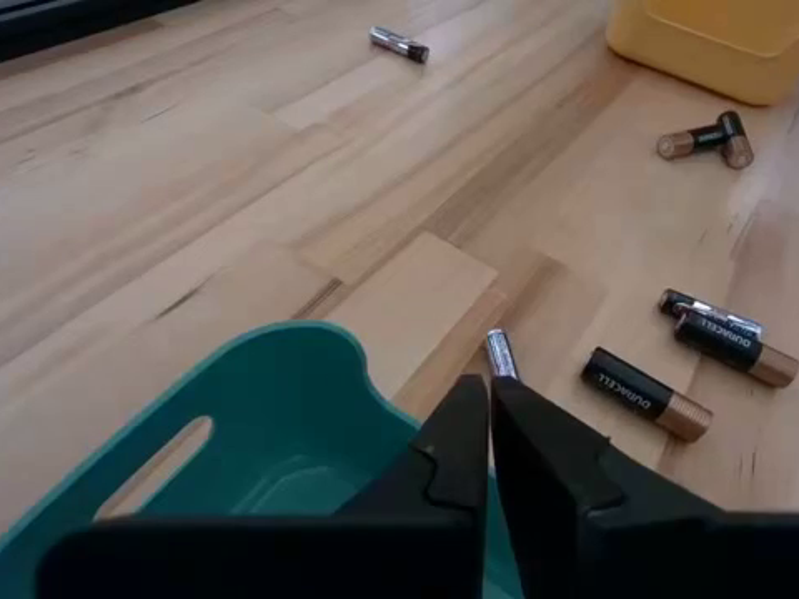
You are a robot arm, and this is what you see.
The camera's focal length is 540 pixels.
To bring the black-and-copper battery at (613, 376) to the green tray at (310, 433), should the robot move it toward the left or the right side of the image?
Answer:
left
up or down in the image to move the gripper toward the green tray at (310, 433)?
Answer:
down
